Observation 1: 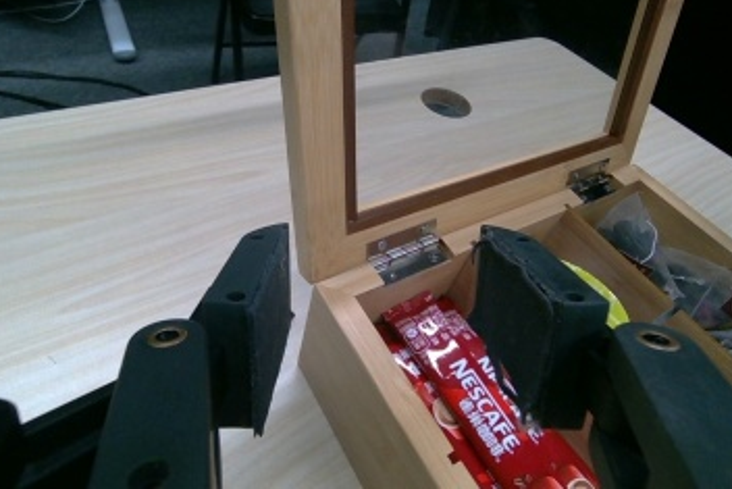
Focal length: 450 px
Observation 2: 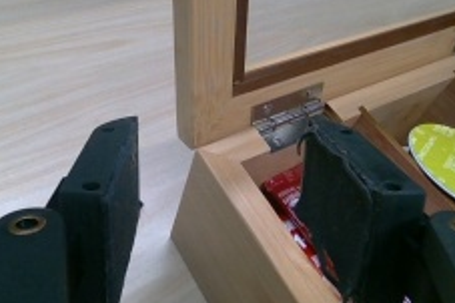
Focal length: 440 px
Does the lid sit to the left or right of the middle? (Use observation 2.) right
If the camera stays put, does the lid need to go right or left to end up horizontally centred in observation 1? left
